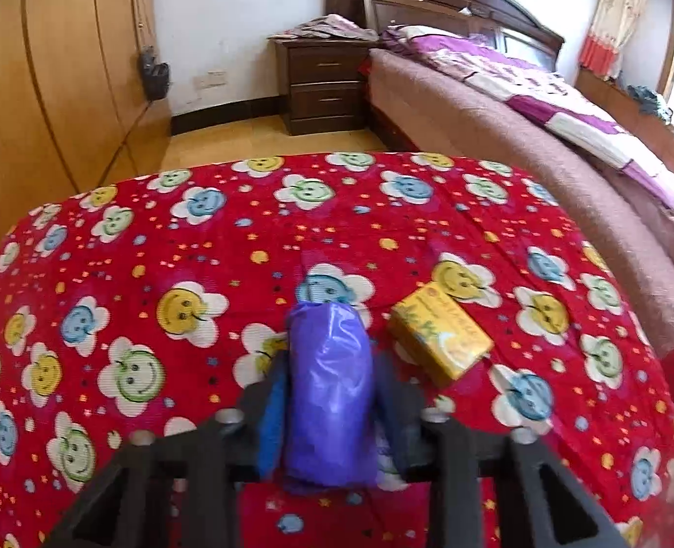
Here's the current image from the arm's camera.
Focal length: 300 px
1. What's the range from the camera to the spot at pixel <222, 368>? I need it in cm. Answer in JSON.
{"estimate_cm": 11.9}
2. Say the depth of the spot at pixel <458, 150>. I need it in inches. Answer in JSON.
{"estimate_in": 33.6}
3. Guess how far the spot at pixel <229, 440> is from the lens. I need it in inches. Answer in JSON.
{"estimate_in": 2.6}
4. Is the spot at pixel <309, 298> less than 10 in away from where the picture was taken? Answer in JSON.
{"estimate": true}
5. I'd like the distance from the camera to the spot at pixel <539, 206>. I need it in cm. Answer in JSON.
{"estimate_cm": 21.1}
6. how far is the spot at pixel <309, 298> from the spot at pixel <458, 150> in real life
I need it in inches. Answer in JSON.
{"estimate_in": 36.0}
